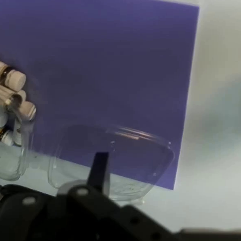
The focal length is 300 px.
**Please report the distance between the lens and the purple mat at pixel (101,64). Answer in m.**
0.315 m

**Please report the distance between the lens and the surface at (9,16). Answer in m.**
0.316 m

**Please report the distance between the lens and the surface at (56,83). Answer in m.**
0.358 m

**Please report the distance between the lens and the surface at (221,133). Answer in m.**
0.321 m

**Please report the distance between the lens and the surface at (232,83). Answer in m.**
0.275 m

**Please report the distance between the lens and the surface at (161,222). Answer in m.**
0.503 m

